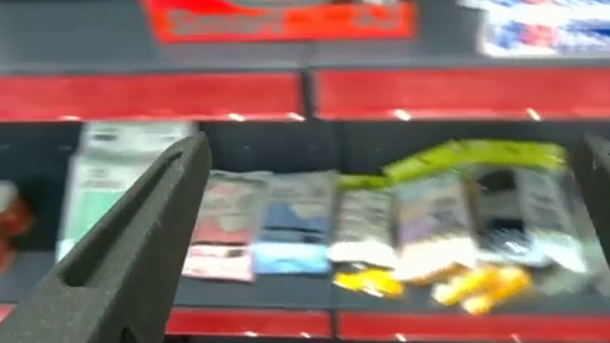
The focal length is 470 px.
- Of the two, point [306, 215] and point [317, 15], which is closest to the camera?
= point [317, 15]
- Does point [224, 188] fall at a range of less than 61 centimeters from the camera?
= no
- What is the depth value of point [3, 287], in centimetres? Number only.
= 80.3
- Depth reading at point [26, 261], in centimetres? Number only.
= 83.9
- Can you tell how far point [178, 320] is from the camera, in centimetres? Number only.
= 73.6
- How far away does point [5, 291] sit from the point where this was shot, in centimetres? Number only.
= 79.6
